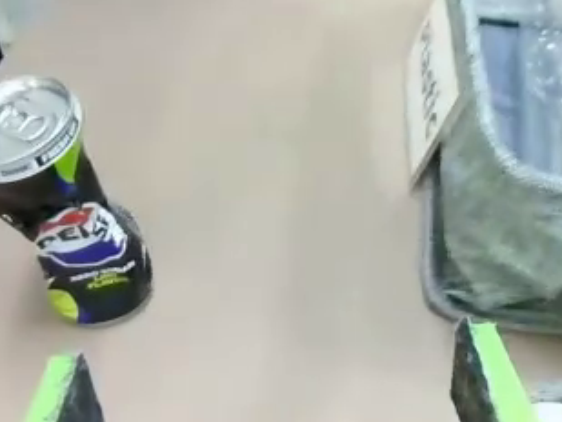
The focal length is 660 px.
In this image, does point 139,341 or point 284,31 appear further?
point 284,31

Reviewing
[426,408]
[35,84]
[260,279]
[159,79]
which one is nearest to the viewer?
[35,84]

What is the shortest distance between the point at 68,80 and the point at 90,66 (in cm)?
2.1

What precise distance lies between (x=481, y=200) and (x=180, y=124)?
22.2cm

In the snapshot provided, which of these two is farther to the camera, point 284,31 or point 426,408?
point 284,31

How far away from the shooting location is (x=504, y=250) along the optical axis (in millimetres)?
288

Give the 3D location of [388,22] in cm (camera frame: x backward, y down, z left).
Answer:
(-49.0, -14.4, -8.4)

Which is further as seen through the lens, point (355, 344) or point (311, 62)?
point (311, 62)

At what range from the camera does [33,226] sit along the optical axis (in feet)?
0.896

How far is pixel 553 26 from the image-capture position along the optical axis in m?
0.406

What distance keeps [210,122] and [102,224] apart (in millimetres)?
151

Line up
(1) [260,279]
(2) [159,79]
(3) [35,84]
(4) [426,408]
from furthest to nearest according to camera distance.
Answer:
(2) [159,79]
(1) [260,279]
(4) [426,408]
(3) [35,84]

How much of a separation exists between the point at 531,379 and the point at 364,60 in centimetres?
25.4

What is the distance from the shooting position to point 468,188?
29.1 centimetres

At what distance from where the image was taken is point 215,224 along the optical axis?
0.379m

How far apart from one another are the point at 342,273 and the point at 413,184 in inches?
2.97

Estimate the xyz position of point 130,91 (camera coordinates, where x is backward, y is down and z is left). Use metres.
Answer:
(-0.456, -0.085, 0.107)

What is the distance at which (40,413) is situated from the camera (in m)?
0.120

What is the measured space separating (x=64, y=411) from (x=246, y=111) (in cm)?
33.0

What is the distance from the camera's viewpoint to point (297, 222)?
378 millimetres

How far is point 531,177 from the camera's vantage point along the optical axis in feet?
0.805

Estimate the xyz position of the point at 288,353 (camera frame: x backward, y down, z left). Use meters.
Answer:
(-0.327, 0.072, -0.004)

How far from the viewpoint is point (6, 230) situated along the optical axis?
384 millimetres
